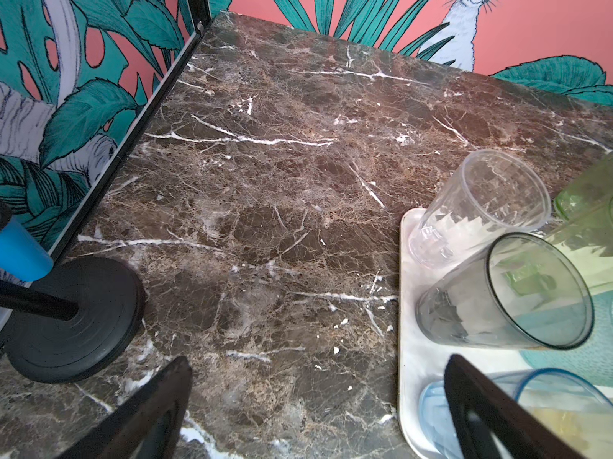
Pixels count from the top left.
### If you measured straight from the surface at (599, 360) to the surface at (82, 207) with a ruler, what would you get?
approximately 61.9 centimetres

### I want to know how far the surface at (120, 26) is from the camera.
approximately 38.0 centimetres

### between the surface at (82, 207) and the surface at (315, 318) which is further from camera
the surface at (82, 207)

